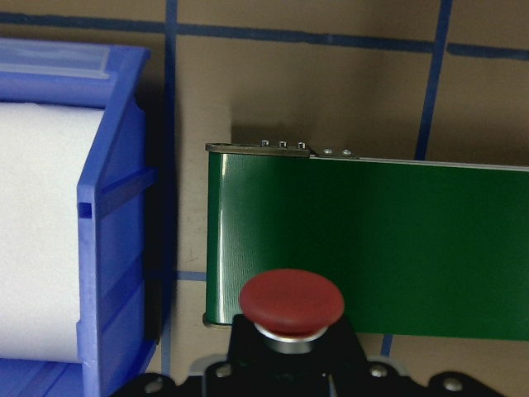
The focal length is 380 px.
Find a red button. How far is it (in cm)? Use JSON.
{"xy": [293, 302], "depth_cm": 13.6}
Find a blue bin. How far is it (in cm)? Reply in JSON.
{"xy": [72, 74], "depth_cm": 27.1}
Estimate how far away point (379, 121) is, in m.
0.34
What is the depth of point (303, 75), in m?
0.34
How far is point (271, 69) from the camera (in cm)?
33.4
